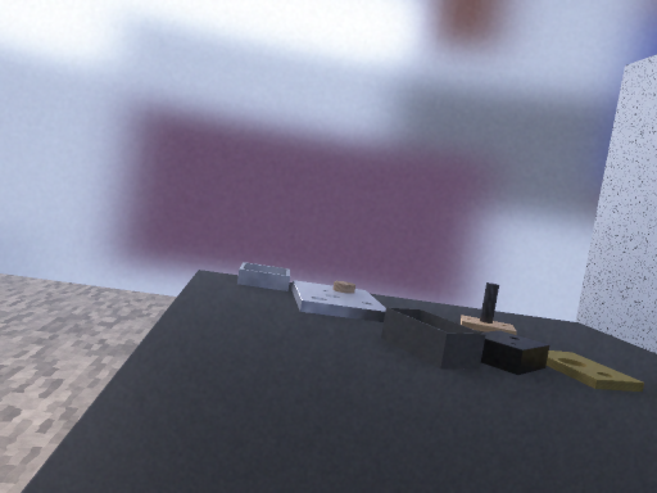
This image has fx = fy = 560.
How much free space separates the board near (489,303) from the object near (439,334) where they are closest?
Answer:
0.17 m
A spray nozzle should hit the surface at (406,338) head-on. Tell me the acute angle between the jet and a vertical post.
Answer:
90 degrees
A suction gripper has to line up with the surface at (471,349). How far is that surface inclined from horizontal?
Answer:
90 degrees
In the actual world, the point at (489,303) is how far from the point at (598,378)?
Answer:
0.27 m
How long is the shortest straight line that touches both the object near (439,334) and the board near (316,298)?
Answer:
0.09 m
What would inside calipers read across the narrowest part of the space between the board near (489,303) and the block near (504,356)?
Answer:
0.14 m
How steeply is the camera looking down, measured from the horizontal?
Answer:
4 degrees
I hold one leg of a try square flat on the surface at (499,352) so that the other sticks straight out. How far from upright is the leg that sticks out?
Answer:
90 degrees
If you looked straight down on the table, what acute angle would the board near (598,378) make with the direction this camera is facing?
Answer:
18 degrees
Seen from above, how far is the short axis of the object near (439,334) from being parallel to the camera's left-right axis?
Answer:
29 degrees
